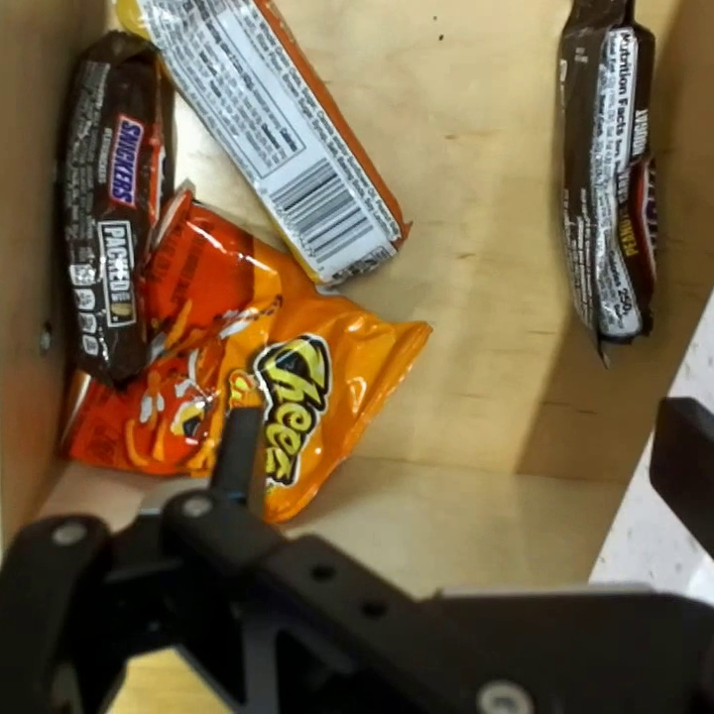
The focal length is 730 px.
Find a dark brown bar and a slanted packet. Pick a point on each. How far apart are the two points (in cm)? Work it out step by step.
Dark brown bar: pixel (611, 178), depth ~ 25.2 cm
Slanted packet: pixel (279, 139), depth ~ 24.3 cm
Offset across the image ~ 11.5 cm
Depth offset = 25.2 - 24.3 = 0.9 cm
Total distance = sqrt(offset across the image**2 + depth offset**2) = sqrt(11.5**2 + 0.9**2) = 11.5 cm
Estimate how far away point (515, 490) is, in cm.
33.4
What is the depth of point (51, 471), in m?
0.277
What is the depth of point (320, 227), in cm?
25.9
